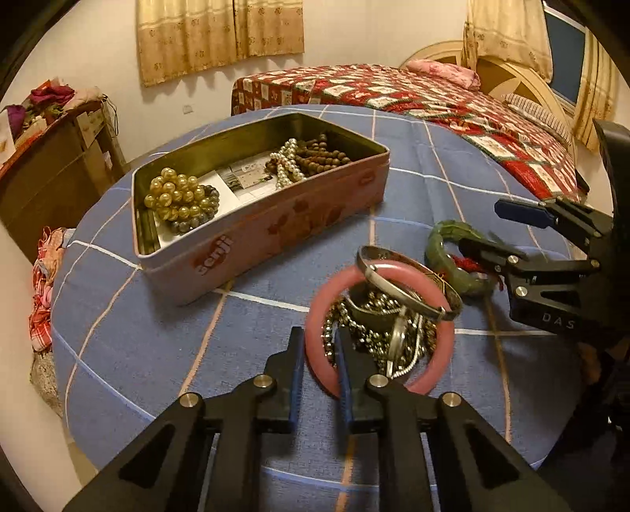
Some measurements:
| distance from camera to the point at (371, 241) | 17.6 cm. |
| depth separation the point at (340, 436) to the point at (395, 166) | 15.6 cm. |
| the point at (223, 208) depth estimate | 19.9 cm. |
